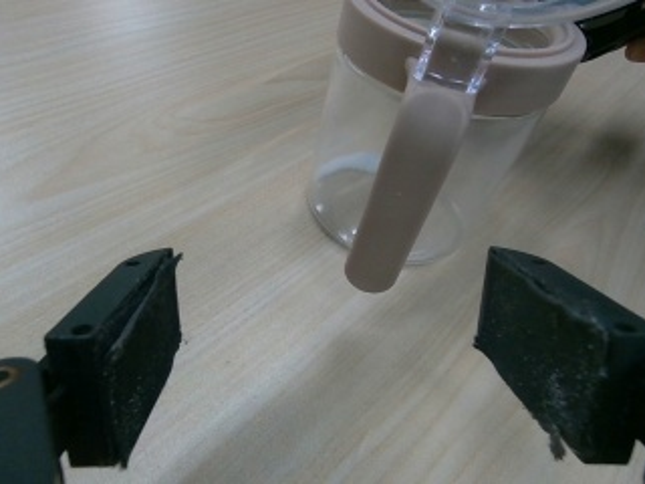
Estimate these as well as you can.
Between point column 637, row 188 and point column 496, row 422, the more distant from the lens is point column 637, row 188.
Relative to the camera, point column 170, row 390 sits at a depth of 138 mm.
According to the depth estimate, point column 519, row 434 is 151 mm from the camera.
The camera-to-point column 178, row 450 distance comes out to 127 mm.
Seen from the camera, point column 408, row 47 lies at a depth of 127 mm.
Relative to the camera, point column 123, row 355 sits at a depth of 67 mm.
